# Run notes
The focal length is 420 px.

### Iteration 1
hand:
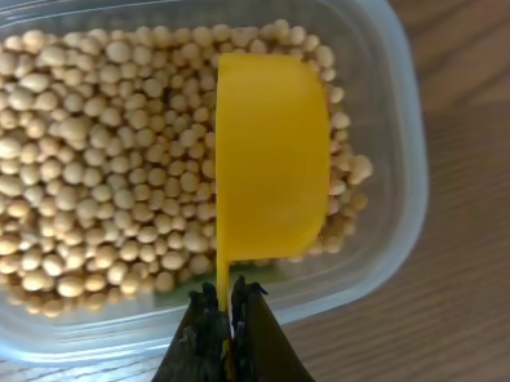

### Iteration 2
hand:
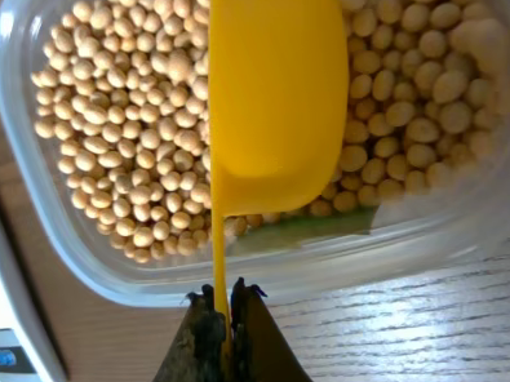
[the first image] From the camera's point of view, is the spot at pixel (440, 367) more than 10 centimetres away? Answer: Yes
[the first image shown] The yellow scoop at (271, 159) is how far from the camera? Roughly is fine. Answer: 10 centimetres
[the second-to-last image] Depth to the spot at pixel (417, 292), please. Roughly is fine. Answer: 23 centimetres
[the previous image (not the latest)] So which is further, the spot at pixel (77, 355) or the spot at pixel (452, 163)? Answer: The spot at pixel (452, 163)
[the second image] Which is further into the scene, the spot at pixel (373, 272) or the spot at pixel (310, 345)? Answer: The spot at pixel (310, 345)
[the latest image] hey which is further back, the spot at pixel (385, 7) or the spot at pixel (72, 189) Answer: The spot at pixel (72, 189)
